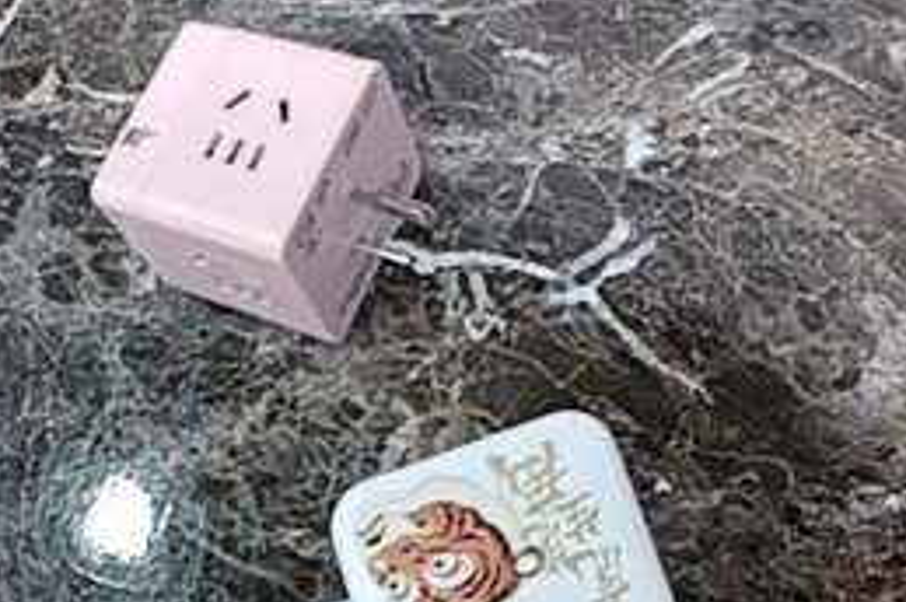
From the lens, the plug at 260,166 is about 11.3 inches away.
In reality, the plug at 260,166 is 2.9 inches wide.
